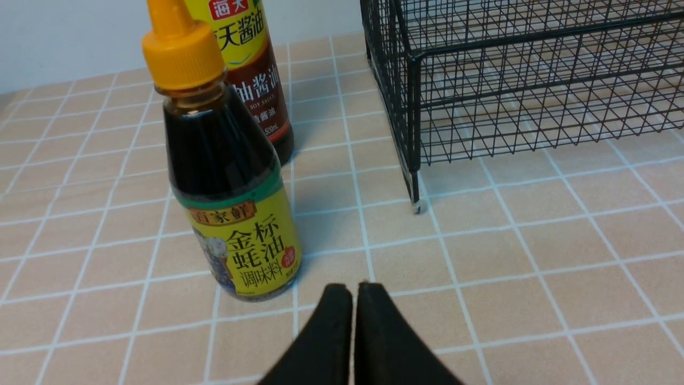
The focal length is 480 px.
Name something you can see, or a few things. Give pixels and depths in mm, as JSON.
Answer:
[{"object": "small bottle", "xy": [230, 176], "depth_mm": 221}]

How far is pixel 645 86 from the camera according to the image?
0.40m

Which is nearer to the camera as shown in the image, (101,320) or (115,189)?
(101,320)

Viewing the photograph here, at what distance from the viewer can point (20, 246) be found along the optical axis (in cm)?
33.3

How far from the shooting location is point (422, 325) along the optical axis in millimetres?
259

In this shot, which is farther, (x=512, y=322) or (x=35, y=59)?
(x=35, y=59)

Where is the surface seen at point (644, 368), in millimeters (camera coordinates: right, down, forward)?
(144, 81, 231)

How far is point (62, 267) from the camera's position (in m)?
0.31

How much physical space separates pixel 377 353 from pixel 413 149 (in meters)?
0.21

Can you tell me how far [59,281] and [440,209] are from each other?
0.25m

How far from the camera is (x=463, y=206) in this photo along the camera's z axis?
1.061 ft

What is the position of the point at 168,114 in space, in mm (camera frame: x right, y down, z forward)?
(-76, -36, 209)

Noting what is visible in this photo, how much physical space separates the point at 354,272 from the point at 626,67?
0.30 metres

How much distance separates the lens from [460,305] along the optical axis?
0.27m

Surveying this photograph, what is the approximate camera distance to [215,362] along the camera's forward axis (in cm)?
25.4

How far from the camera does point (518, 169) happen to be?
1.133 ft

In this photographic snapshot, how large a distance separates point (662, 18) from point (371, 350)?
9.65 inches

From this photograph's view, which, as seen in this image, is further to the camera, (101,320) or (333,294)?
(101,320)
